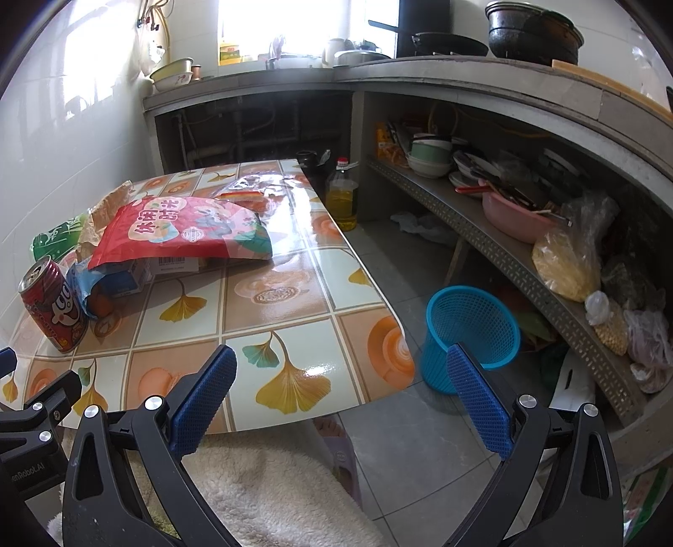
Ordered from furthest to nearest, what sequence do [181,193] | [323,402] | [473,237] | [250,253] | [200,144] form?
[200,144] → [473,237] → [181,193] → [250,253] → [323,402]

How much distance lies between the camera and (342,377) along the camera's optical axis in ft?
0.569

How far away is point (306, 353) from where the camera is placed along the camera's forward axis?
18.5 cm

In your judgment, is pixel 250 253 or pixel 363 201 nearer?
pixel 250 253

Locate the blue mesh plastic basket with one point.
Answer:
[471,320]

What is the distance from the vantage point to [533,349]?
616 mm

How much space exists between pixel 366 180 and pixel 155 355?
1118 millimetres

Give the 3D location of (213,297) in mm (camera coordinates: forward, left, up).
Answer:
(226, 124, -20)

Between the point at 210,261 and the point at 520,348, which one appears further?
the point at 520,348

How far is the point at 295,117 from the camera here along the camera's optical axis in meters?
1.268

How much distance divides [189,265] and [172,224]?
0.160ft

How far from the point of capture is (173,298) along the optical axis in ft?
0.730

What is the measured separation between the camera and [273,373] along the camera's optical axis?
171 mm

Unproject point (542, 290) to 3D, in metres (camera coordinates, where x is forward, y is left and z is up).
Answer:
(0.431, -0.427, -0.030)

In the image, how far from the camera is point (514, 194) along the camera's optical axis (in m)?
0.522

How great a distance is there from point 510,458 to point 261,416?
151 mm

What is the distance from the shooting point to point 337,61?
2.841 ft

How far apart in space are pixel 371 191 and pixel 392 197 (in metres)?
0.121
